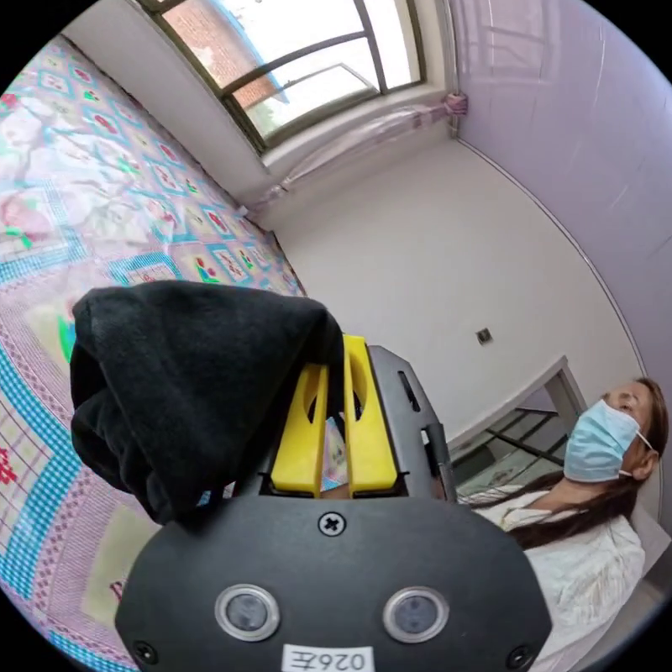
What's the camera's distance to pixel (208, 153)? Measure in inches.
47.2in.

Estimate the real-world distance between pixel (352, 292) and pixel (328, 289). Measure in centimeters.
18.9cm.

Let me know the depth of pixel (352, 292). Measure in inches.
68.5in.

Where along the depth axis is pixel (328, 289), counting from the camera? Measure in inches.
70.7in.

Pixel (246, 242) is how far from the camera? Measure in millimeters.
1314mm.

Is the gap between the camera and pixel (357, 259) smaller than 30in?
No.

